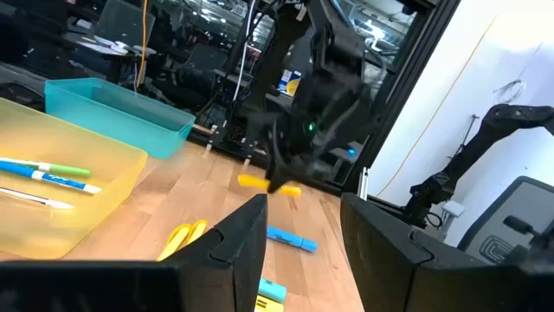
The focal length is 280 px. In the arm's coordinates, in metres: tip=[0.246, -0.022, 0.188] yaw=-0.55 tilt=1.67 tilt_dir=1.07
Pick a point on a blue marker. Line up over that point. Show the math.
Blue marker: at (9, 167)
Going straight down, the gripper lands: below the picture
Offset right in the picture: about -0.301 m
Offset up in the picture: about 0.231 m
Picture right, in the arm's axes = (cos(yaw), sin(yaw)) = (cos(-0.55), sin(-0.55)) = (0.853, -0.523)
Picture up, in the arm's axes = (-sin(yaw), cos(yaw)) = (0.523, 0.853)
Move = offset right * picture right + offset up * picture up = -0.301 * (0.853, -0.523) + 0.231 * (0.523, 0.853) = (-0.136, 0.354) m
Goal = tip + move = (0.246, -0.022) + (-0.136, 0.354) = (0.110, 0.332) m
Distance to move = sqrt((-0.136)^2 + 0.354^2) = 0.379 m
Lined up before the move (within 0.02 m)? 0.379 >= 0.02, so no
